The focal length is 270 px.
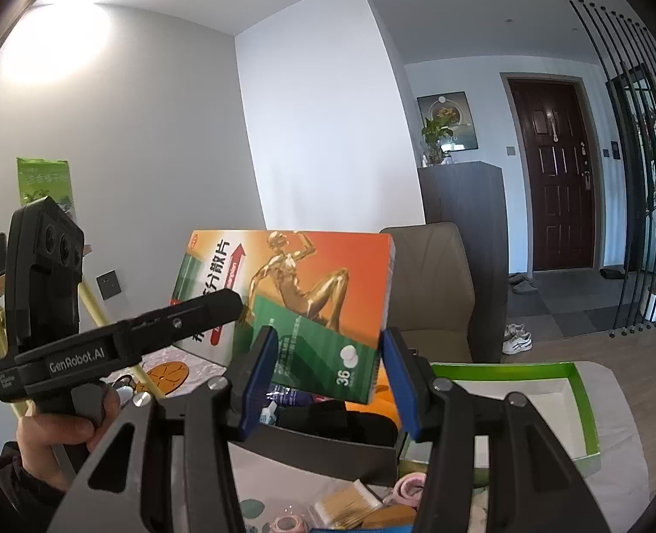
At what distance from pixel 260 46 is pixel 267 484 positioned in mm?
1955

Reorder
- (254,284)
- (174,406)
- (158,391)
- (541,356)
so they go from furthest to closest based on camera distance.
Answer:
(541,356) → (158,391) → (254,284) → (174,406)

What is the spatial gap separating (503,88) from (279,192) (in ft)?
7.99

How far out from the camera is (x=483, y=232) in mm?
1057

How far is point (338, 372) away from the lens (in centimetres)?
11.9

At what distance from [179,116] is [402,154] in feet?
3.59

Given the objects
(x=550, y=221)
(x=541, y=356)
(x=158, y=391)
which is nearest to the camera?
(x=158, y=391)

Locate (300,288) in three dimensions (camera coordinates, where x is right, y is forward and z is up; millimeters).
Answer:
(-14, 137, -11)

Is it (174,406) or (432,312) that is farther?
(432,312)

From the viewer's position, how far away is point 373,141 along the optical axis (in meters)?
1.16

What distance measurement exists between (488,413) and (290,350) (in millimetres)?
96

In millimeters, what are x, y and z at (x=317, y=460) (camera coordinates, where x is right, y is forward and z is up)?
(-15, 293, -269)

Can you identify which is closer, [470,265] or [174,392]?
[174,392]

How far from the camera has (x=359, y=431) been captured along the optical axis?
0.958ft

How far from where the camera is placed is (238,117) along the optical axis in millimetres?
1334

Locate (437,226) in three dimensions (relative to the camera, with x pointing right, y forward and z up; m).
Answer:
(0.499, 1.117, 0.179)

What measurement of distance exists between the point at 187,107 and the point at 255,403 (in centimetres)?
141.2

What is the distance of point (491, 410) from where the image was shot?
0.213ft

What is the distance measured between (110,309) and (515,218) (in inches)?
122.38

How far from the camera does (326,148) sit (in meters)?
1.26

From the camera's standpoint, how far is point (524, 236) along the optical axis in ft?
7.05

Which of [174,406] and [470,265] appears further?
[470,265]

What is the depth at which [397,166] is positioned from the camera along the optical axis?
1.15m
